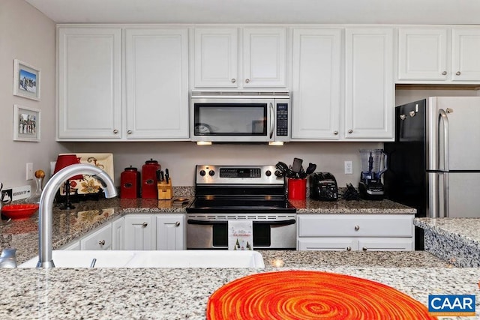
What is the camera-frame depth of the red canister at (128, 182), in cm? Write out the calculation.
Edge pixels: (130, 165), (129, 198)
Actual size across the view ~ 28.9 cm
Size in the image = sqrt((130 - 129)**2 + (198 - 165)**2) = 33 px
Focal length ~ 330 px
Distance from the camera = focal length * actual size / size in the image = 330 * 28.9 / 33 = 289.0 cm
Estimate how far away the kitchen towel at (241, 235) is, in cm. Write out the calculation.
Edge pixels: (240, 220), (240, 250)
Actual size across the view ~ 22.3 cm
Size in the image = 250 - 220 = 30 px
Distance from the camera = focal length * actual size / size in the image = 330 * 22.3 / 30 = 245.3 cm
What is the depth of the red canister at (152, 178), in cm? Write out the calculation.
Edge pixels: (151, 158), (147, 199)
Actual size across the view ~ 35.6 cm
Size in the image = sqrt((151 - 147)**2 + (199 - 158)**2) = 41 px
Distance from the camera = focal length * actual size / size in the image = 330 * 35.6 / 41 = 286.5 cm
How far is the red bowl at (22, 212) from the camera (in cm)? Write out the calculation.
Edge pixels: (1, 212), (37, 210)
Actual size across the view ~ 21.1 cm
Size in the image = sqrt((37 - 1)**2 + (212 - 210)**2) = 36 px
Distance from the camera = focal length * actual size / size in the image = 330 * 21.1 / 36 = 193.4 cm
